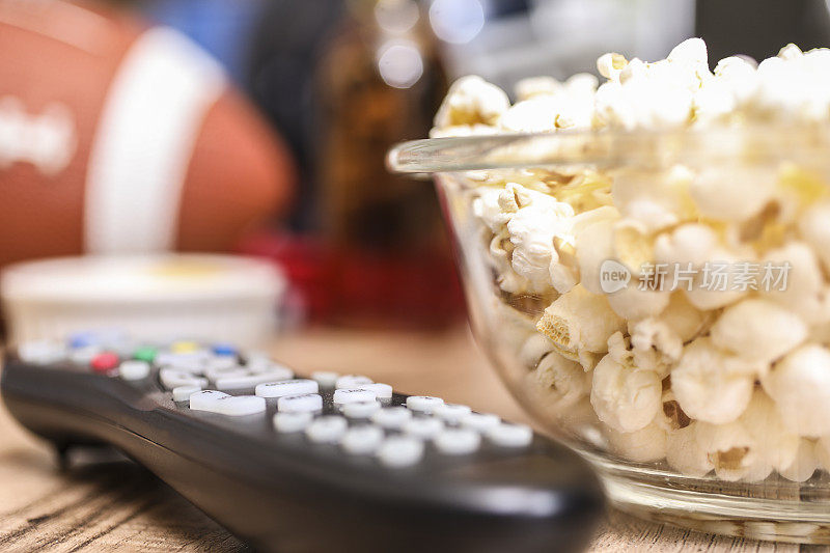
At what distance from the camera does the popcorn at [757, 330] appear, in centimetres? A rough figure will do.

29

